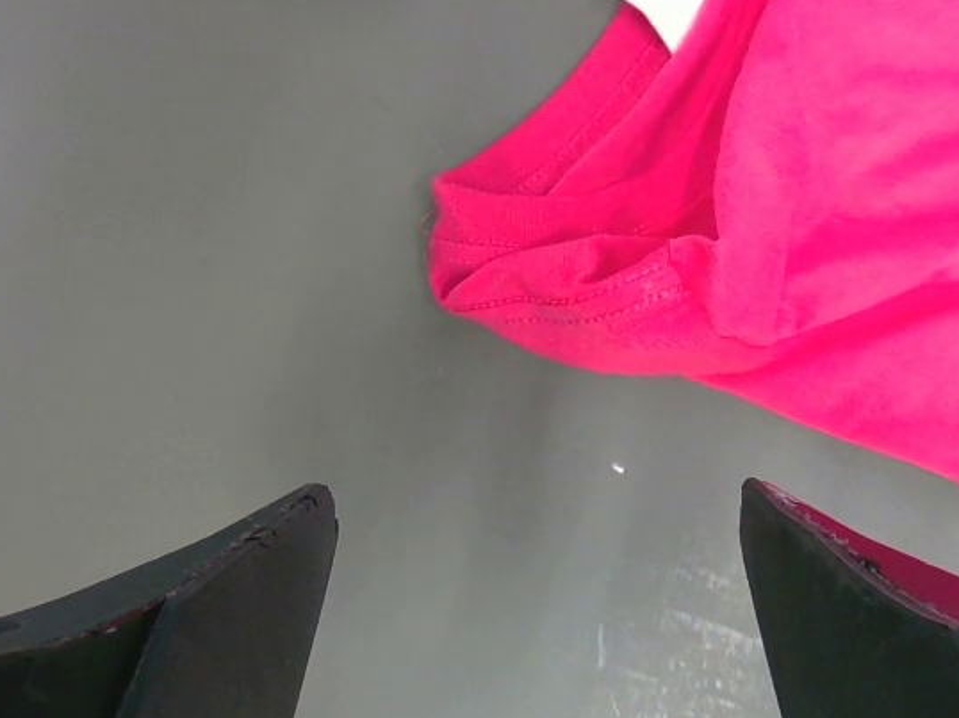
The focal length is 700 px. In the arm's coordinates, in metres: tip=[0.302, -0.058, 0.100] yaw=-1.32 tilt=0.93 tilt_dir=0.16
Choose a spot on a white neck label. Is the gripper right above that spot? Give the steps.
White neck label: pixel (660, 8)
Spot straight below the gripper: (507, 483)
Offset right in the image: about 0.049 m
Offset up in the image: about 0.153 m
Image right, in the arm's axes = (cos(yaw), sin(yaw)) = (cos(-1.32), sin(-1.32)) = (0.248, -0.969)
Image up, in the arm's axes = (-sin(yaw), cos(yaw)) = (0.969, 0.248)
Move = offset right * image right + offset up * image up = 0.049 * (0.248, -0.969) + 0.153 * (0.969, 0.248) = (0.160, -0.010) m
Target = tip + move = (0.302, -0.058) + (0.160, -0.010) = (0.462, -0.068) m
Distance to move = sqrt(0.160^2 + (-0.010)^2) = 0.160 m
Lined up (within 0.02 m)? 0.160 >= 0.02, so no
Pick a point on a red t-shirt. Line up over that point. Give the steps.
Red t-shirt: pixel (819, 212)
Spot straight below the gripper: (507, 483)
Offset right in the image: about 0.106 m
Offset up in the image: about 0.091 m
Image right, in the arm's axes = (cos(yaw), sin(yaw)) = (cos(-1.32), sin(-1.32)) = (0.248, -0.969)
Image up, in the arm's axes = (-sin(yaw), cos(yaw)) = (0.969, 0.248)
Move = offset right * image right + offset up * image up = 0.106 * (0.248, -0.969) + 0.091 * (0.969, 0.248) = (0.114, -0.080) m
Target = tip + move = (0.302, -0.058) + (0.114, -0.080) = (0.416, -0.138) m
Distance to move = sqrt(0.114^2 + (-0.080)^2) = 0.139 m
Already lined up (within 0.02 m)? 0.139 >= 0.02, so no
